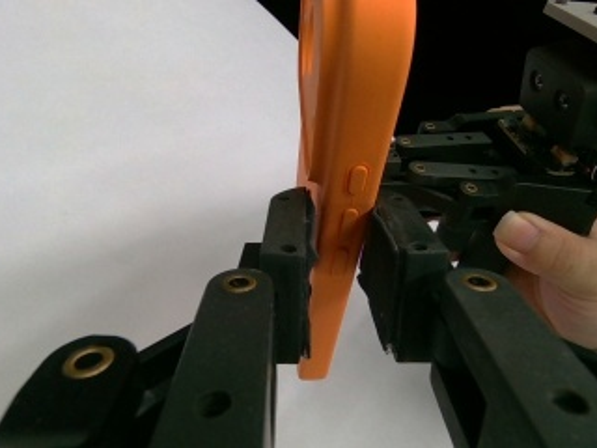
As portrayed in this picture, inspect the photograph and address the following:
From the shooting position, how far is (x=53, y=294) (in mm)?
196

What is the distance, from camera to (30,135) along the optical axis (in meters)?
0.243

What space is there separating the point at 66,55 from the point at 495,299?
1.113 ft

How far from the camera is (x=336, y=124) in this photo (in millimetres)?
85

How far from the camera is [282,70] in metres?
0.473

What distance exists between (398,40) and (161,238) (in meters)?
0.204

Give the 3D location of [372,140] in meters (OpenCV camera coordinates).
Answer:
(0.016, -0.018, 0.088)

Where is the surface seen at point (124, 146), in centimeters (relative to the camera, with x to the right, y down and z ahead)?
(-11.8, -5.3, 27.6)

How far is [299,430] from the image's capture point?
218mm

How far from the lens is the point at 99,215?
0.235 m

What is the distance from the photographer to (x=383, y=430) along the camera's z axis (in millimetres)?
246

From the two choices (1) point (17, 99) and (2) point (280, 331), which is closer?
(2) point (280, 331)

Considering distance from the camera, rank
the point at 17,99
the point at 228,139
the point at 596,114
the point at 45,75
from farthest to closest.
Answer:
the point at 228,139, the point at 45,75, the point at 17,99, the point at 596,114

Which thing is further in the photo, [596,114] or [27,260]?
[27,260]

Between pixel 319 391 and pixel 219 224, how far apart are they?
0.125 meters

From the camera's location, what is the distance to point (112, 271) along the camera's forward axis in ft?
0.715

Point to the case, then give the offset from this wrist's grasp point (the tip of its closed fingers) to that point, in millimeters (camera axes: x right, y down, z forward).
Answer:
(349,140), offset (-3, -25, -25)

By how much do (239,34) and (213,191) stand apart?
0.865 ft
